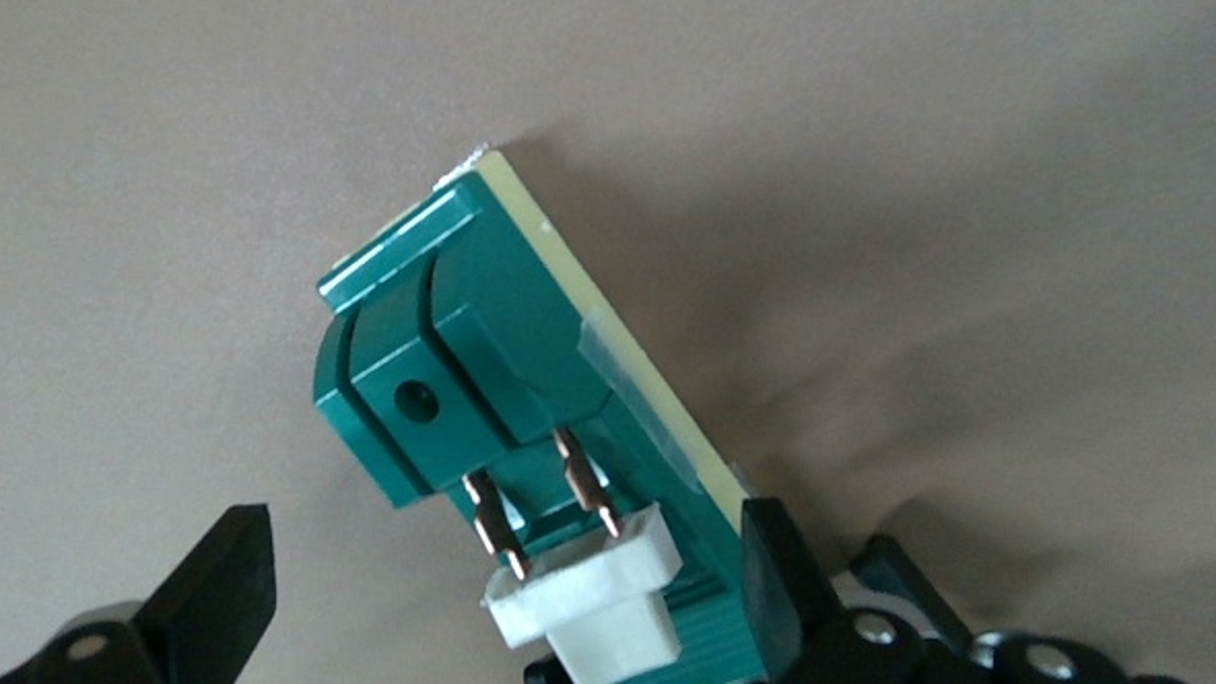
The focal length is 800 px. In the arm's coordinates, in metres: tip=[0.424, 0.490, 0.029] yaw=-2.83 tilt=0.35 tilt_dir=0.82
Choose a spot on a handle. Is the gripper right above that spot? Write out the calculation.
Handle: pixel (598, 606)
Spot straight below the gripper: (509, 515)
Gap right in the image: about 0.022 m
Gap up in the image: about -0.008 m
Image right, in the arm's axes = (cos(yaw), sin(yaw)) = (cos(-2.83), sin(-2.83)) = (-0.952, -0.307)
Image up, in the arm's axes = (-sin(yaw), cos(yaw)) = (0.307, -0.952)
Move = gap right * image right + gap up * image up = 0.022 * (-0.952, -0.307) + (-0.008) * (0.307, -0.952) = (-0.023, 0.001) m
Target = tip + move = (0.424, 0.490) + (-0.023, 0.001) = (0.401, 0.491) m
Length of the move = sqrt((-0.023)^2 + 0.001^2) = 0.023 m
Lined up (within 0.02 m)? 0.023 >= 0.02, so no
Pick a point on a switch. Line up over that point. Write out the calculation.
Switch: pixel (456, 347)
Spot straight below the gripper: (509, 515)
Gap right in the image: about -0.002 m
Gap up in the image: about 0.045 m
Image right, in the arm's axes = (cos(yaw), sin(yaw)) = (cos(-2.83), sin(-2.83)) = (-0.952, -0.307)
Image up, in the arm's axes = (-sin(yaw), cos(yaw)) = (0.307, -0.952)
Move = gap right * image right + gap up * image up = -0.002 * (-0.952, -0.307) + 0.045 * (0.307, -0.952) = (0.016, -0.042) m
Target = tip + move = (0.424, 0.490) + (0.016, -0.042) = (0.440, 0.448) m
Length of the move = sqrt(0.016^2 + (-0.042)^2) = 0.045 m
Lined up before the move (within 0.02 m)? 0.045 >= 0.02, so no
